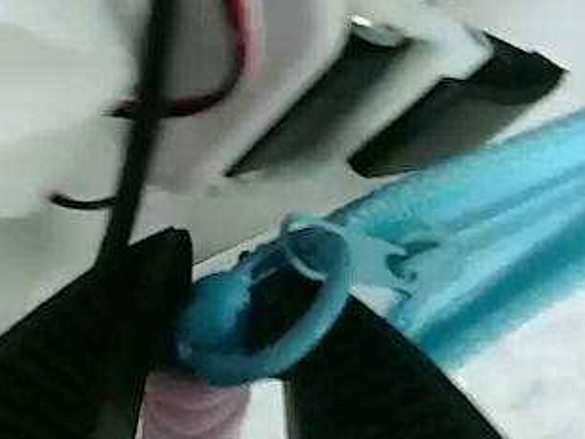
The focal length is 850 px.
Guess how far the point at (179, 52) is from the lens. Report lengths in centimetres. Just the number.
12.5
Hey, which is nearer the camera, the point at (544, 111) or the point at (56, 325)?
point at (56, 325)
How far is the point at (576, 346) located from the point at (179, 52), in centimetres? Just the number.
26.8
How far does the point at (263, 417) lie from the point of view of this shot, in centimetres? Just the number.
33.1
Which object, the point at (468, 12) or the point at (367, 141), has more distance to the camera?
point at (468, 12)
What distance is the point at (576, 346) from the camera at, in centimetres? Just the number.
34.8
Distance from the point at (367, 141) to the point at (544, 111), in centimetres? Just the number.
22.9
